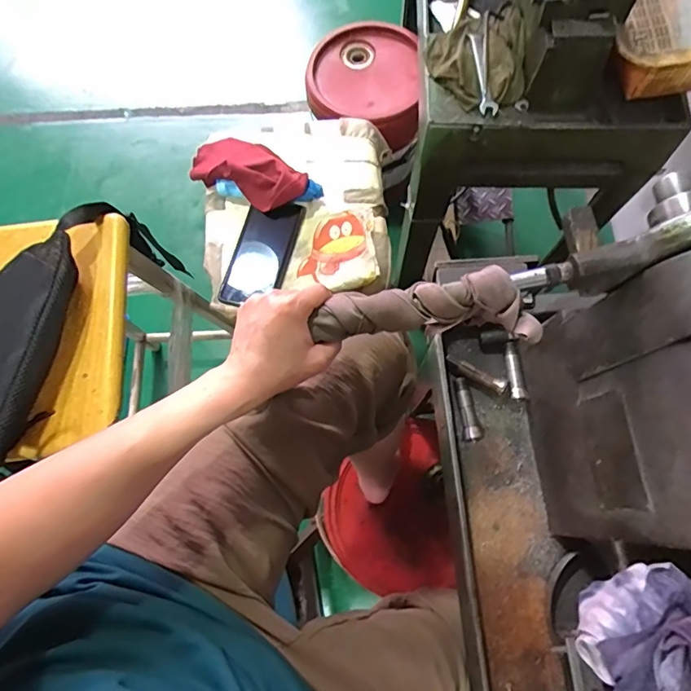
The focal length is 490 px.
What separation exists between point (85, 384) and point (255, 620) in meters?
0.342

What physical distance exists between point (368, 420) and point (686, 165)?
100.9 cm

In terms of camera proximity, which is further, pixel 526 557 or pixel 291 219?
pixel 291 219

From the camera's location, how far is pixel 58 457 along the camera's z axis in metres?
0.323

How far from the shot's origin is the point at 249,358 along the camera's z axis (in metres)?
0.378

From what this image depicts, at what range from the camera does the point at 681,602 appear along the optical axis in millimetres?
328

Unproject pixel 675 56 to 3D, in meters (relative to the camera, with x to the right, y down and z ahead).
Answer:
(0.403, -0.353, 0.594)

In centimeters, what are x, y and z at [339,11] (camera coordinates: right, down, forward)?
(-2.2, -118.3, 171.9)

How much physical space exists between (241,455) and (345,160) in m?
0.463

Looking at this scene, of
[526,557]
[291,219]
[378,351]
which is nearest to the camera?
[378,351]

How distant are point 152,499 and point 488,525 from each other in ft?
1.186

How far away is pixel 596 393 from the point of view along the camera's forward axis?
1.470 ft

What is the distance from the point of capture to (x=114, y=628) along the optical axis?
0.334m

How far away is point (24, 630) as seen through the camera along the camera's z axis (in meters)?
0.328

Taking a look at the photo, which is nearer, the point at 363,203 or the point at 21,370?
the point at 21,370

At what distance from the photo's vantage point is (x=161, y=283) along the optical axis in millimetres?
813

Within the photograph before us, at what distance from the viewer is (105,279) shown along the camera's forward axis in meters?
0.627

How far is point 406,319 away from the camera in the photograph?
1.293 feet

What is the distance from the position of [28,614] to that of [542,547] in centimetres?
48.8

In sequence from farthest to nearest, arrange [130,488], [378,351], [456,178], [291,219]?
[456,178]
[291,219]
[378,351]
[130,488]

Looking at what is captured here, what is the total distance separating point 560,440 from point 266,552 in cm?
32.1

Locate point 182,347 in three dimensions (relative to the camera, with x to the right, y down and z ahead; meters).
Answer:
(-0.284, 0.004, 0.848)
